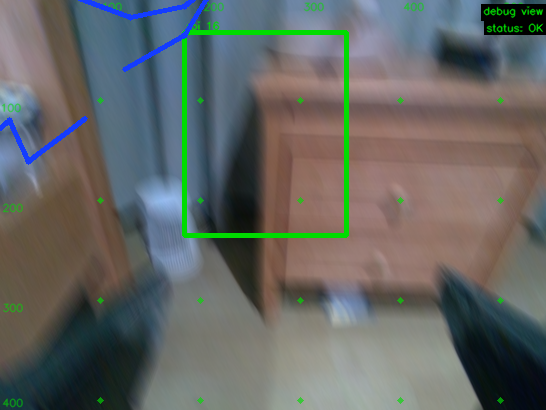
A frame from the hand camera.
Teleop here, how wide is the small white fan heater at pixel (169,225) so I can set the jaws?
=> That'd be about 12.1 cm.
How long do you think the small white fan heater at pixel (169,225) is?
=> around 22.3 cm
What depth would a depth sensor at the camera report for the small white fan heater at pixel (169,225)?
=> Around 82.5 cm.
